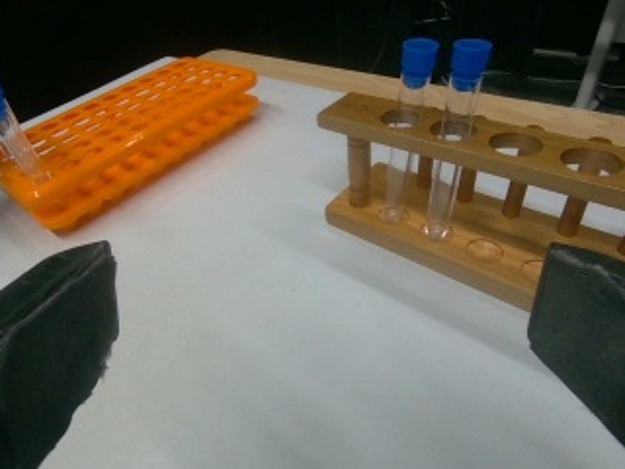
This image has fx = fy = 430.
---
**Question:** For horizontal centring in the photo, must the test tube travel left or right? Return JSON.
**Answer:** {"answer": "left"}

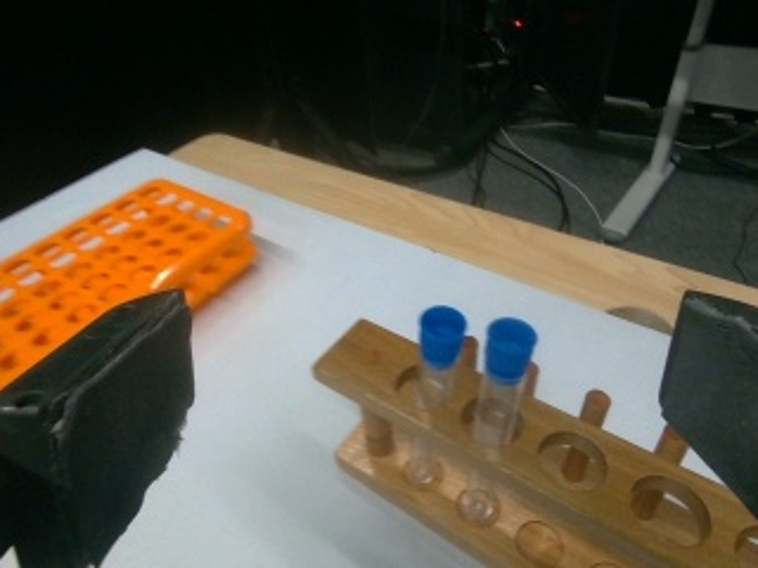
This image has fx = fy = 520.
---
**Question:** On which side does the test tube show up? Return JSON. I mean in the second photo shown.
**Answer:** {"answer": "right"}

